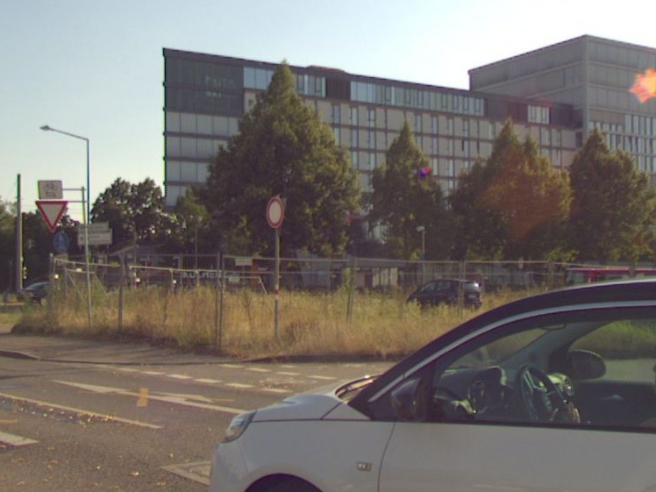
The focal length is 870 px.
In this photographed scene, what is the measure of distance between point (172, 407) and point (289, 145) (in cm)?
4262

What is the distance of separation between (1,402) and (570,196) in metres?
57.9

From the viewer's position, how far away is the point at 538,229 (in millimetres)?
62595

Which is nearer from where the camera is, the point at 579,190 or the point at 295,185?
the point at 295,185

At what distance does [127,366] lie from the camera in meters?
16.2

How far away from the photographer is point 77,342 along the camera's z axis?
20.6 meters

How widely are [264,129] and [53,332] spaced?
106 feet

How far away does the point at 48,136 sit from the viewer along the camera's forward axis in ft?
161

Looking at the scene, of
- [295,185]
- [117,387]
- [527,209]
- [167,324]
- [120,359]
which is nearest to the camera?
[117,387]

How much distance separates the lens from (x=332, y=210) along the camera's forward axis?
173 ft

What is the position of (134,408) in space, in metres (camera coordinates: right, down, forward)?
(-2.37, 1.94, 10.57)

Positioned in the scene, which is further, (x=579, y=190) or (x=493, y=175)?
(x=579, y=190)

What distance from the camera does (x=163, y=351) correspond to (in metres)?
18.0

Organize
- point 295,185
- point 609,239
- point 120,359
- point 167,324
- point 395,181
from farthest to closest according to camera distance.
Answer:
point 609,239
point 395,181
point 295,185
point 167,324
point 120,359

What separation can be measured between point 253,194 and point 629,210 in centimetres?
3434

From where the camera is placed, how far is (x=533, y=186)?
6428 centimetres

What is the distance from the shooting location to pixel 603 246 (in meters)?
70.8

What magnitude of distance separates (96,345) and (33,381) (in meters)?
5.73

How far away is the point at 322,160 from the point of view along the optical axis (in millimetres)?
51939

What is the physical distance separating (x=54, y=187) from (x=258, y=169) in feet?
102

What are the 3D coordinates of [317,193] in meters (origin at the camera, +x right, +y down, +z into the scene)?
(-0.68, -2.93, 50.37)

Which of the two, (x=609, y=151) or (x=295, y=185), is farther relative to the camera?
(x=609, y=151)

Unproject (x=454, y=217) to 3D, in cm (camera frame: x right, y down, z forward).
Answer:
(936, -212, 6656)
